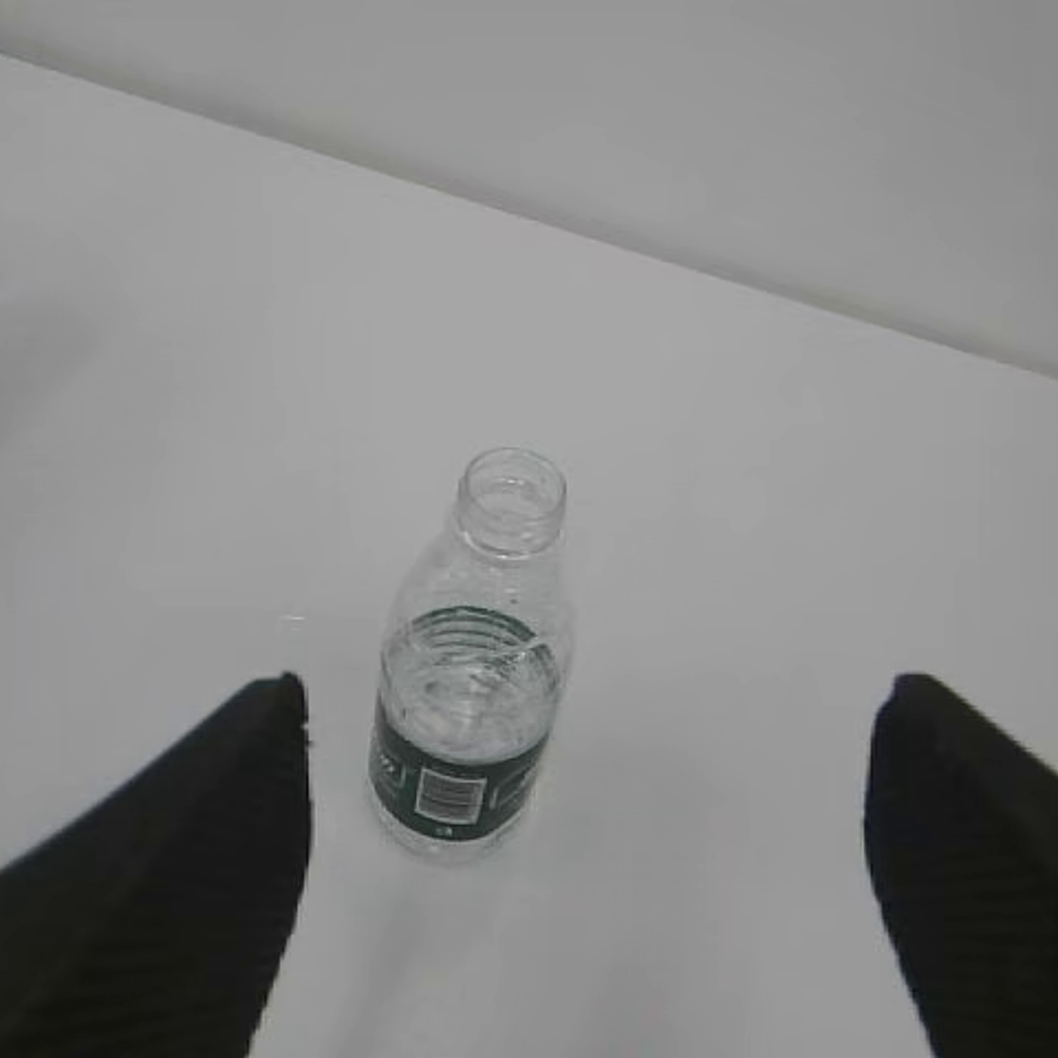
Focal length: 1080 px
the bottle - width - 0.057 meters.
the bottle z distance from camera - 0.316 meters.
